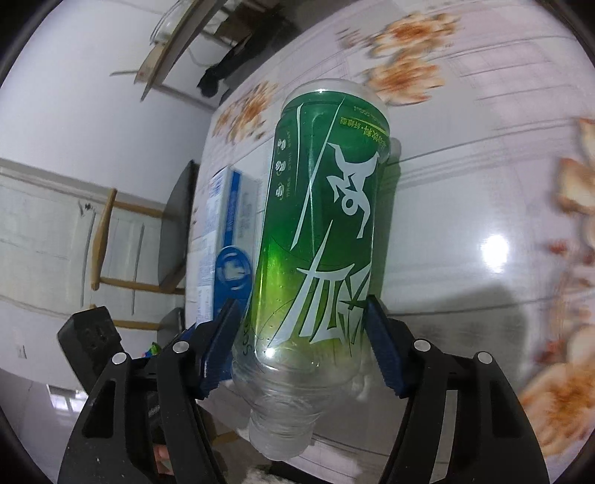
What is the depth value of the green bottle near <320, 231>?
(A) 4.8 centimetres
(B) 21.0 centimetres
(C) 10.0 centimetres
(C) 10.0 centimetres
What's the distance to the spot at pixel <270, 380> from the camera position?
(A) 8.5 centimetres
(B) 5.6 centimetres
(A) 8.5 centimetres
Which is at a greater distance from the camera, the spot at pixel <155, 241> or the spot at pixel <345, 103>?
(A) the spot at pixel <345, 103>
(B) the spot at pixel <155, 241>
(B) the spot at pixel <155, 241>
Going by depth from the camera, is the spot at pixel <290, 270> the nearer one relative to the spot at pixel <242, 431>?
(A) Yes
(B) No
(A) Yes
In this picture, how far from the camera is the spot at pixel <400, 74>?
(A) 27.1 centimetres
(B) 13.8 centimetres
(B) 13.8 centimetres
